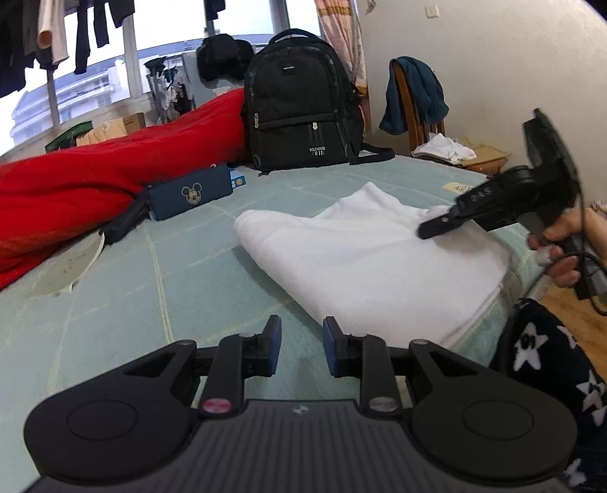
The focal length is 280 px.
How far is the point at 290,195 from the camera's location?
557mm

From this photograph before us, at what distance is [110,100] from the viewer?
1807 mm

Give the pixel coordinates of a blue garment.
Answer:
(414, 95)

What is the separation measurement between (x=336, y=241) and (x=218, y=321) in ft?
0.46

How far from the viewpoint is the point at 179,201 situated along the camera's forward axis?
58.8 cm

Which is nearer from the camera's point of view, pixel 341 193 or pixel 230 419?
pixel 230 419

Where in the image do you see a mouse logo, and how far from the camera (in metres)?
(190, 193), 0.597 metres

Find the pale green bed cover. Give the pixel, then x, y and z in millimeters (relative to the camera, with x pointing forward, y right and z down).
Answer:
[114,288], at (348, -272, 47)

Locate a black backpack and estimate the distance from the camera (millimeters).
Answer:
[304,102], 706 millimeters

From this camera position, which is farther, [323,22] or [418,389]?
[323,22]

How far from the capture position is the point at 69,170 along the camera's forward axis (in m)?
0.54

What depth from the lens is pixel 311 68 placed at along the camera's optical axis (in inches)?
26.16

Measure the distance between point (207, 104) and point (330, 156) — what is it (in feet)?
1.85

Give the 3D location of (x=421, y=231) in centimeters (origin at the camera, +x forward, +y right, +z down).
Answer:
(27.3, 12.5, -2.6)

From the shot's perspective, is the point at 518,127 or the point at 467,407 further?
the point at 518,127

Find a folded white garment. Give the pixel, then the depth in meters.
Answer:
(360,258), 0.252 meters

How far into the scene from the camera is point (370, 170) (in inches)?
25.69

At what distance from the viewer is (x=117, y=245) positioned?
0.50 meters

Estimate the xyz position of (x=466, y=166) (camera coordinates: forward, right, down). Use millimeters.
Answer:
(1010, 703, -383)

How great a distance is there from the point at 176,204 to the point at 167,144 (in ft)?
0.77

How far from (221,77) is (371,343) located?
2065mm

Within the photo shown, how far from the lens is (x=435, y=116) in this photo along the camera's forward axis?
1.19 m
